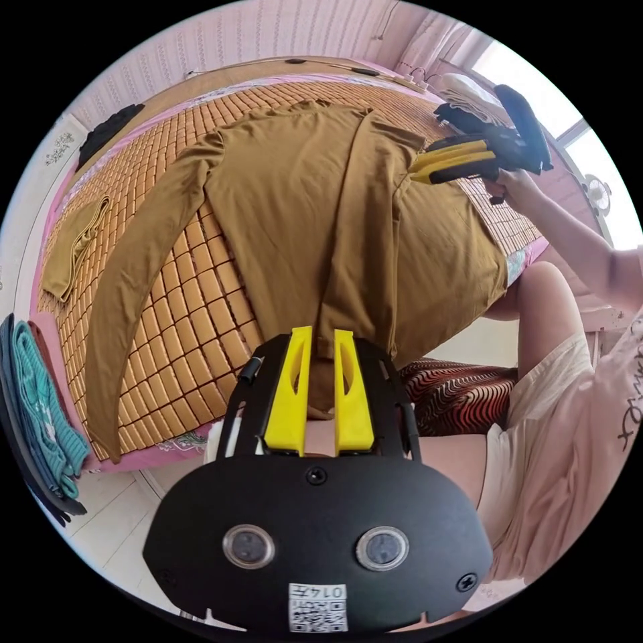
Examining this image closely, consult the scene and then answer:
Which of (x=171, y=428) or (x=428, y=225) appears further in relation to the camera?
(x=428, y=225)

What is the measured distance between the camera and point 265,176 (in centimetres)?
25.2

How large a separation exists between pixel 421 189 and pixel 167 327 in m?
0.513

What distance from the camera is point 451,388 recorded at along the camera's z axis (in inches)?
14.22

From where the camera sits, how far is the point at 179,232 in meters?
0.219

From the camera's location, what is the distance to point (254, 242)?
239 mm

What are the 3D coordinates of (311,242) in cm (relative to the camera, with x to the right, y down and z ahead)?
(-1.9, -12.1, 25.1)

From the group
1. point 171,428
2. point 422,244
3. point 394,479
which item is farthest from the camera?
point 422,244

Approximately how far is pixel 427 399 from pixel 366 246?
0.374 metres

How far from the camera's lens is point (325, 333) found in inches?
9.44

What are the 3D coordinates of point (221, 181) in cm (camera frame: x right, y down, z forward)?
(-17.7, -25.1, 23.6)

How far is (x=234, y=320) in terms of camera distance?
0.749 feet

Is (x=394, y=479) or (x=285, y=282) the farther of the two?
(x=285, y=282)

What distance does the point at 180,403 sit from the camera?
202 millimetres

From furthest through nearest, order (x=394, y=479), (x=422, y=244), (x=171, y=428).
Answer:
(x=422, y=244) > (x=171, y=428) > (x=394, y=479)

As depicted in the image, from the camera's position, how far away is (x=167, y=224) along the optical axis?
0.218 m

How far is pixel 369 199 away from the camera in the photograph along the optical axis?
0.268m

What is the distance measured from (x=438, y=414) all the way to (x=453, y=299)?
0.810ft

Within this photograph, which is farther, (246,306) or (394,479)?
(246,306)

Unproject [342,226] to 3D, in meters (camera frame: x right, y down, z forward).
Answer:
(0.027, -0.150, 0.255)

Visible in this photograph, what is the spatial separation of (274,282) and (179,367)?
175 mm

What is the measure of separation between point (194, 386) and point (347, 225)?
1.030 feet

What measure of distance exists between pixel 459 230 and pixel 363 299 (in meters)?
0.280
